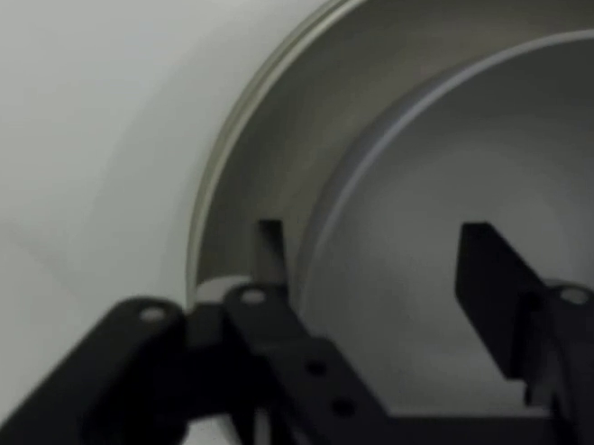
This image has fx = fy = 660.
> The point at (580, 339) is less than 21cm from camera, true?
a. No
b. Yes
b.
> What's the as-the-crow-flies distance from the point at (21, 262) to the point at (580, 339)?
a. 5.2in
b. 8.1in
b.
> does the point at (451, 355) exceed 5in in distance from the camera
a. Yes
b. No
a.
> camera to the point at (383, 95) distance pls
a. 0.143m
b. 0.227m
b.
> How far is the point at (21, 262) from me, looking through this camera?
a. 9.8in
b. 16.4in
a.
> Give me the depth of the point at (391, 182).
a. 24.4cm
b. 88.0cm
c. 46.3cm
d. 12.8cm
a.
